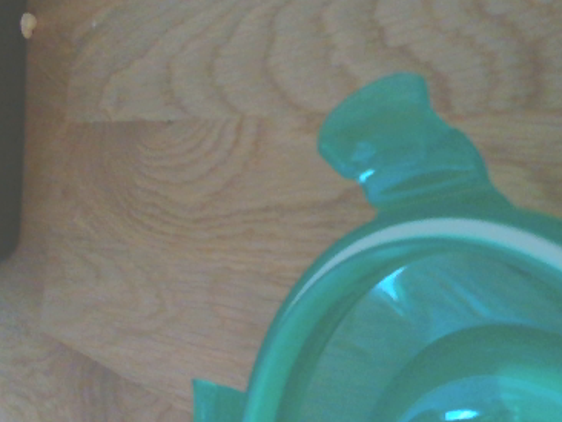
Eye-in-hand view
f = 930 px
quick check: the point at (5, 381) or the point at (112, 82) closer to cam?
the point at (112, 82)
Which is closer to where the photo was taken from, the point at (383, 9) or the point at (148, 315)?
the point at (383, 9)
distance from camera to the point at (105, 319)?
0.423 m
Estimate the camera's range to the point at (194, 48).
0.379 m
Work out how far the point at (201, 62) is from the camera's viewpoint.
0.373 m
